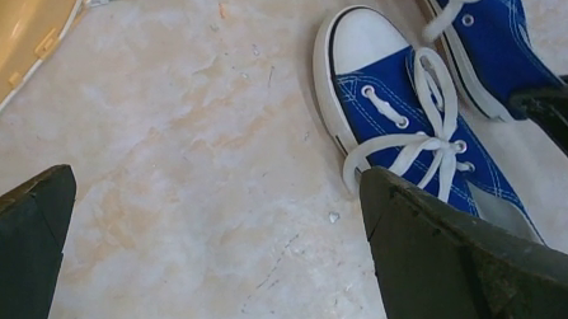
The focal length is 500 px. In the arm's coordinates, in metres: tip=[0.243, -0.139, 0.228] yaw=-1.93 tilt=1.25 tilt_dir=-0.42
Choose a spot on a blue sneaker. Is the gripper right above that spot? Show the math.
Blue sneaker: pixel (388, 95)
Spot straight below the gripper: (170, 253)
Error right in the image ≈ 0.155 m
Error up in the image ≈ 0.113 m
Image right, in the arm's axes = (cos(yaw), sin(yaw)) = (cos(-1.93), sin(-1.93)) = (-0.352, -0.936)
Image up, in the arm's axes = (-sin(yaw), cos(yaw)) = (0.936, -0.352)
Move = error right * image right + error up * image up = 0.155 * (-0.352, -0.936) + 0.113 * (0.936, -0.352) = (0.051, -0.185) m
Goal = tip + move = (0.243, -0.139) + (0.051, -0.185) = (0.294, -0.324) m
Distance to move = sqrt(0.051^2 + (-0.185)^2) = 0.192 m
Lined up (within 0.02 m)? 0.192 >= 0.02, so no
